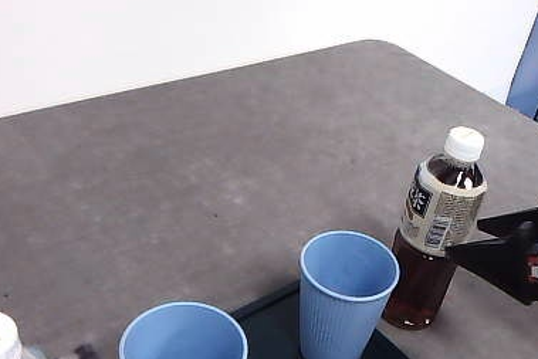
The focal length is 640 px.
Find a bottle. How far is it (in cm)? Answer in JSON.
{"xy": [449, 186], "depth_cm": 54.2}
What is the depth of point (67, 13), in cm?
78.8
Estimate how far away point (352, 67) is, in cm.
111.9
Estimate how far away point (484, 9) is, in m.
1.476
